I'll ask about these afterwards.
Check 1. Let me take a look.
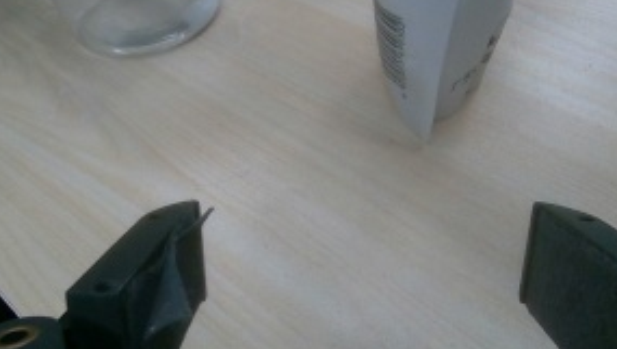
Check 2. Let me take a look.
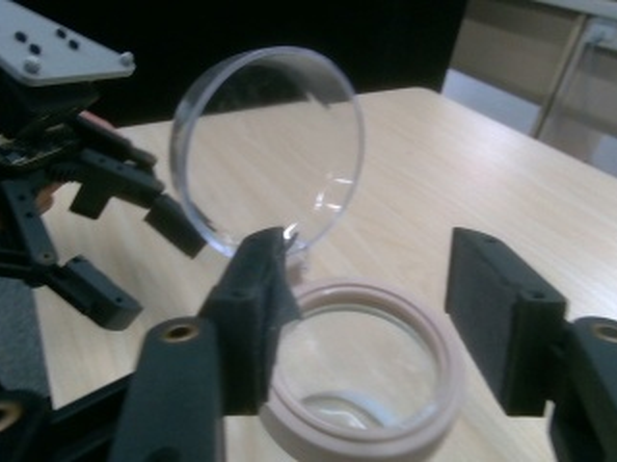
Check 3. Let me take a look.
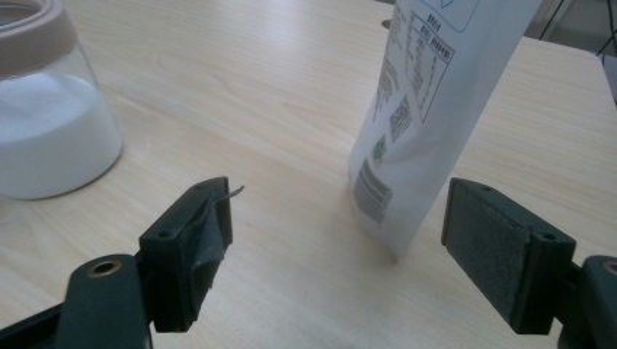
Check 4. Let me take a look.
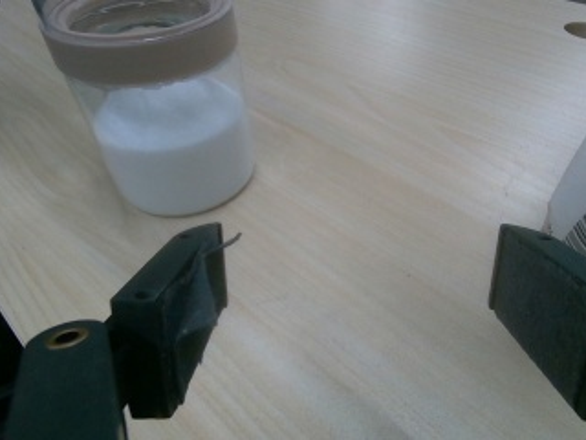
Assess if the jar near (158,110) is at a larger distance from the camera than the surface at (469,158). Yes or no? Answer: No.
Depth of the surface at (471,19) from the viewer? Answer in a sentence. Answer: The surface at (471,19) is at a depth of 0.391 m.
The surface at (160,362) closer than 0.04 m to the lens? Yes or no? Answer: No.
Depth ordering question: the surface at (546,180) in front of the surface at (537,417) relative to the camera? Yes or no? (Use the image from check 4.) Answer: No.
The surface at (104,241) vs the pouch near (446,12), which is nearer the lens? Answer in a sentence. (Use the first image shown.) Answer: In the comparison between the surface at (104,241) and the pouch near (446,12), the closer to the camera is the pouch near (446,12).
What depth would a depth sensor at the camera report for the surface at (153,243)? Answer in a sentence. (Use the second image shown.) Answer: The surface at (153,243) appears at a camera distance of 0.331 m.
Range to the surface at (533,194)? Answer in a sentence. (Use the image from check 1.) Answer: The distance between the lens and the surface at (533,194) is 0.166 m.
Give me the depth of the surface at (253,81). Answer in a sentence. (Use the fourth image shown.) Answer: The camera is separated from the surface at (253,81) by 0.322 m.
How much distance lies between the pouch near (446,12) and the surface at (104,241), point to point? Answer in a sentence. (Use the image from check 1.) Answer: The Euclidean distance from the pouch near (446,12) to the surface at (104,241) measures 0.140 m.
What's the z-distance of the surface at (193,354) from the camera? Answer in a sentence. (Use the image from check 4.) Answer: The camera is separated from the surface at (193,354) by 0.078 m.
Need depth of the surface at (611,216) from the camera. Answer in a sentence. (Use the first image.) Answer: From the lens, the surface at (611,216) is about 0.158 m away.
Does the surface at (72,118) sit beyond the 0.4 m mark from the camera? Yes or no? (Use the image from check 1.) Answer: No.
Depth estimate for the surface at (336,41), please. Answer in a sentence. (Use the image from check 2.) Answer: Looking through the camera, the surface at (336,41) is about 1.082 m away.
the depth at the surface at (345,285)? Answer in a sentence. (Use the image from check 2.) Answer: The image puts the surface at (345,285) at a depth of 0.177 m.
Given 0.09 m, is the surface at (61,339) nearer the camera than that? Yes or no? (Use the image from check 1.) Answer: Yes.
